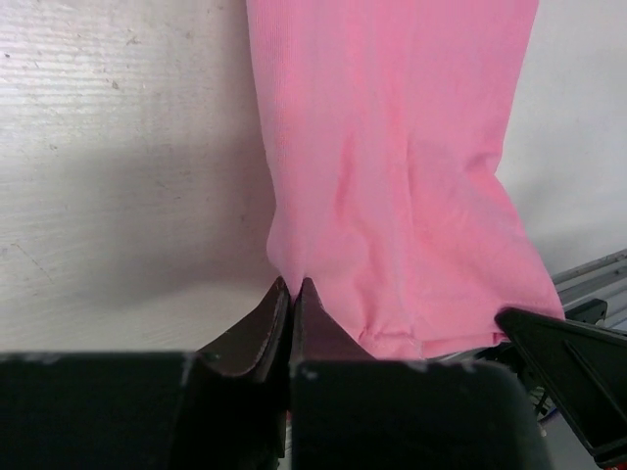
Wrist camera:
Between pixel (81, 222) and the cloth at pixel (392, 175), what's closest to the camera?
Pixel (81, 222)
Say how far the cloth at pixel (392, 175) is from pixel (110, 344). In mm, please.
175 mm
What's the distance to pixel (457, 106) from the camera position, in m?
0.246 m
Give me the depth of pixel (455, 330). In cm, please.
23.4 cm
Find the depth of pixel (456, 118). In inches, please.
9.7 in
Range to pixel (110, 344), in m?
0.188 m
